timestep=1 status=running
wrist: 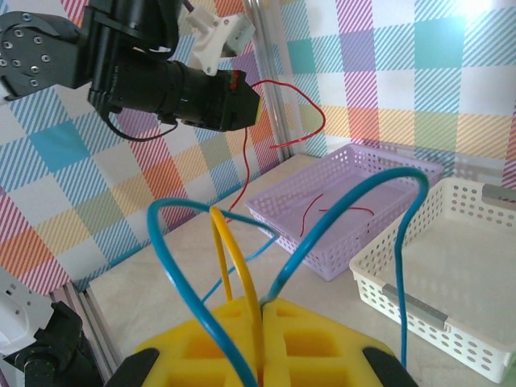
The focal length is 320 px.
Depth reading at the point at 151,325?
Estimated at 0.573m.

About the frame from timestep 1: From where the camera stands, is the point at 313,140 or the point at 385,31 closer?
The closer one is the point at 385,31.

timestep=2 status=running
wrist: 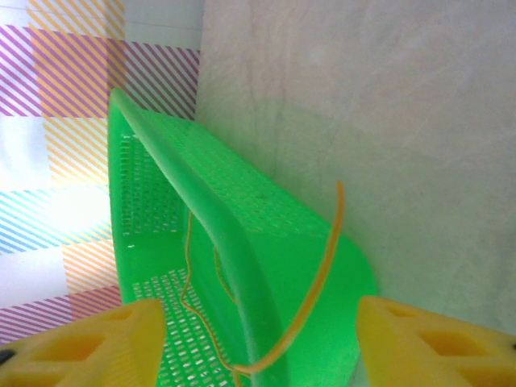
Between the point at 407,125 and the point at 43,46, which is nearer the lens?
The point at 407,125.

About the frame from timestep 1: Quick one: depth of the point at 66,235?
Roughly 0.723m.

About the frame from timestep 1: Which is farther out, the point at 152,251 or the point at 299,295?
The point at 152,251.

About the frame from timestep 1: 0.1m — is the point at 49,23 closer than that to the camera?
No

